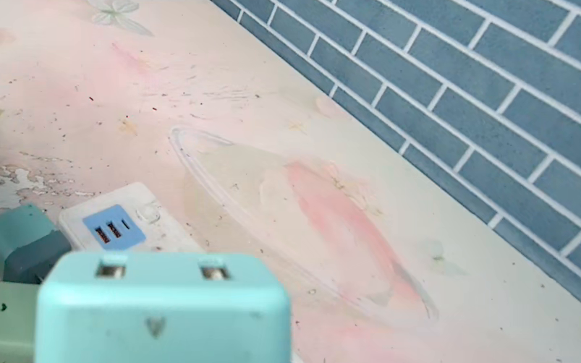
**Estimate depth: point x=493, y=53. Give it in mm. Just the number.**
627

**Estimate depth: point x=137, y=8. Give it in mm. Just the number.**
678

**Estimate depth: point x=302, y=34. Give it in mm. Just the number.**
775

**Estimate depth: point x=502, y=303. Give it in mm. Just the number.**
538

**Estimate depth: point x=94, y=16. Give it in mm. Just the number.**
608

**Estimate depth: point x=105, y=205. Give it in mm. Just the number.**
336

